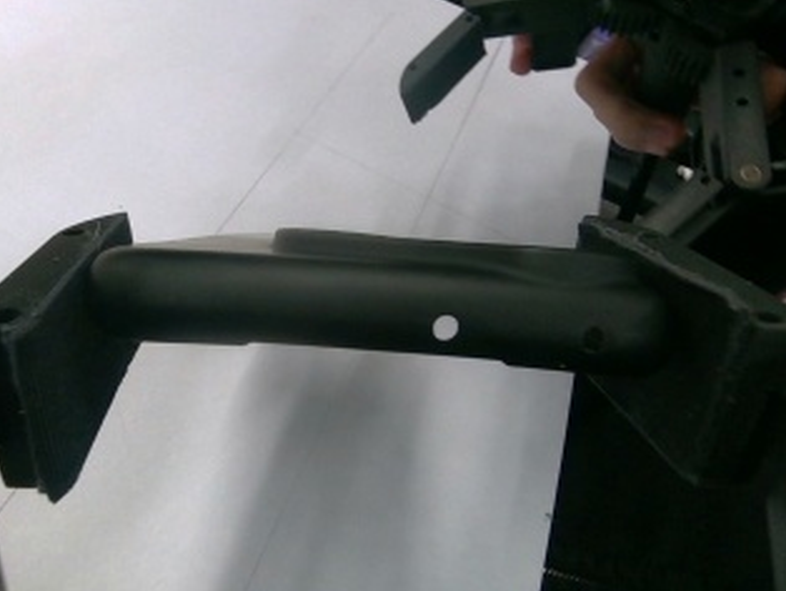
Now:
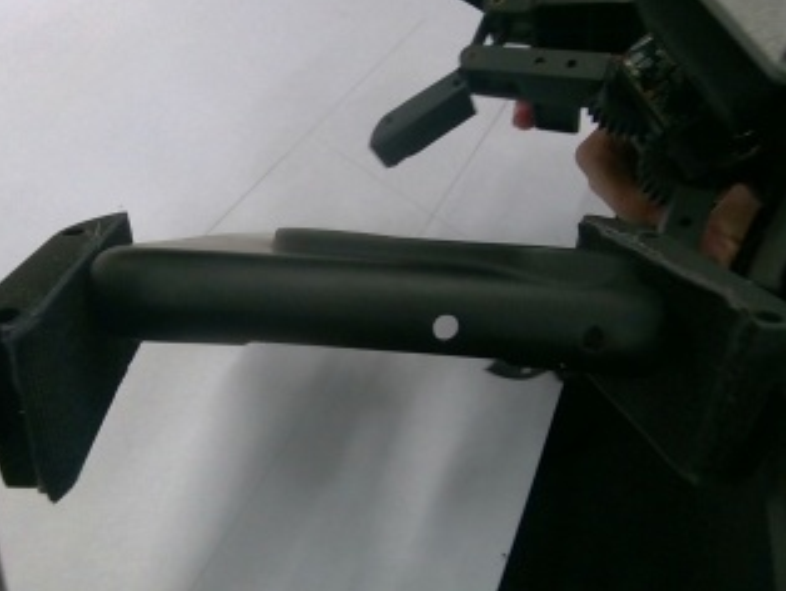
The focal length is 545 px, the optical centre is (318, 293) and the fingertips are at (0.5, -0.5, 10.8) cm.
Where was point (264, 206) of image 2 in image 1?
[262, 205]
